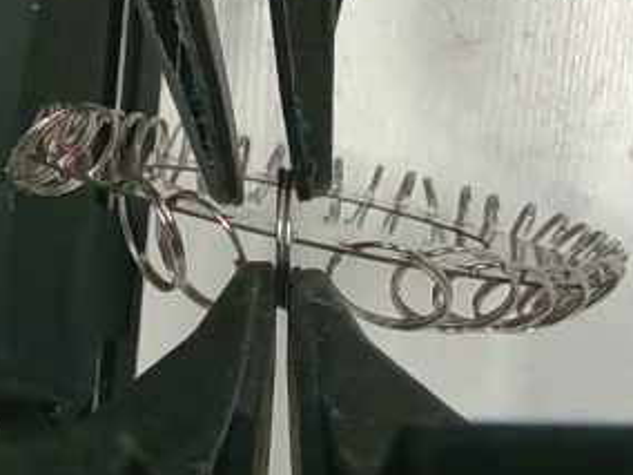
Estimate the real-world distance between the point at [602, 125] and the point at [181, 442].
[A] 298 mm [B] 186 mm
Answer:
A
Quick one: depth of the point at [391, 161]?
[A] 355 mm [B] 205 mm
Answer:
A
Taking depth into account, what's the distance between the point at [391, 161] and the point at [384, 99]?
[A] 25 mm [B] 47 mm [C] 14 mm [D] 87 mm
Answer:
A
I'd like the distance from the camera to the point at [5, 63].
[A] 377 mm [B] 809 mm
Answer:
A
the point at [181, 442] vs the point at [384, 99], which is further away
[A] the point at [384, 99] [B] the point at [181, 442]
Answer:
A
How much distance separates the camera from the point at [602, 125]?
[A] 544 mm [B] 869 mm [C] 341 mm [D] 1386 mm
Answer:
C
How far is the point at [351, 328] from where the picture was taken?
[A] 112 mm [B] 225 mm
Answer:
A
